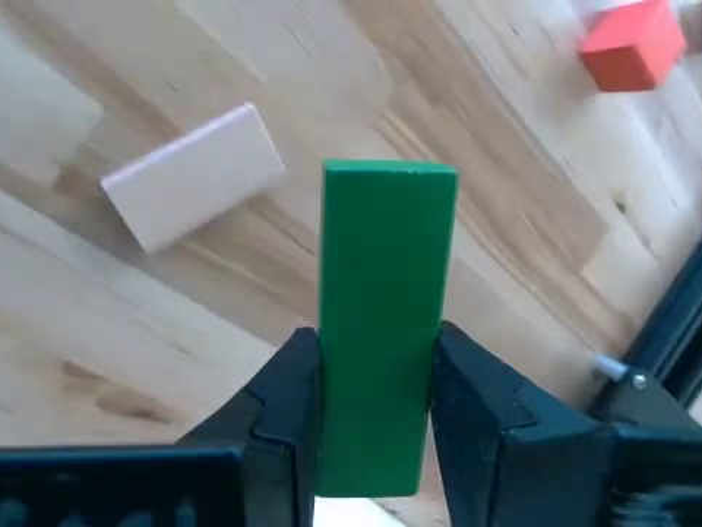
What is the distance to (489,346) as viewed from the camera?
0.290m

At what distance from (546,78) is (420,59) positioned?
0.082m

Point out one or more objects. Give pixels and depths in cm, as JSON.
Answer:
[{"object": "green bar block", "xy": [388, 278], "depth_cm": 9.0}]

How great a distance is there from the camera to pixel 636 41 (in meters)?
0.238

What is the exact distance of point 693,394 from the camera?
351 mm

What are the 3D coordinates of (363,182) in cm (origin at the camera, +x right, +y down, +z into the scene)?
(0.2, -1.4, 8.3)

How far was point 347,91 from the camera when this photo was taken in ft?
0.678

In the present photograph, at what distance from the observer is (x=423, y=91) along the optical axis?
0.225 metres

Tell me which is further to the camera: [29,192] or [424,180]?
[29,192]

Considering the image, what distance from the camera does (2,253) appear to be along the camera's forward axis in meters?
0.160

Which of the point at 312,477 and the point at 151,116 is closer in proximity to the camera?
the point at 312,477

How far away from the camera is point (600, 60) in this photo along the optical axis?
0.259m

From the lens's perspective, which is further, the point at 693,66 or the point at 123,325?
the point at 693,66

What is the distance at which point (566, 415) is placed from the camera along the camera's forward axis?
0.068m

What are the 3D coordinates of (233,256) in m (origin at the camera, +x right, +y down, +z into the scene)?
(-0.051, -0.003, 0.201)

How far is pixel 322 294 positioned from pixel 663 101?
1.040ft

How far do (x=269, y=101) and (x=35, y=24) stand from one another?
8.4 centimetres
